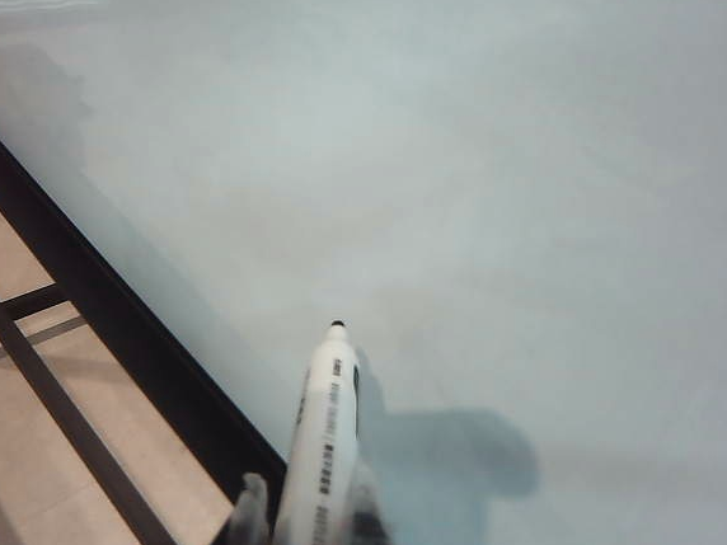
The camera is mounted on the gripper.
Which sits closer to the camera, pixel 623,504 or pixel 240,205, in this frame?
pixel 623,504

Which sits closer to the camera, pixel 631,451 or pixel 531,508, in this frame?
pixel 631,451

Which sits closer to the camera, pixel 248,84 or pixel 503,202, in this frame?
pixel 503,202

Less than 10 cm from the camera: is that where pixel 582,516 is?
nope

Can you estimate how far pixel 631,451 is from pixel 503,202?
roughly 8.2 cm

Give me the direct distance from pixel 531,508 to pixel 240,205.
roughly 18.4 cm

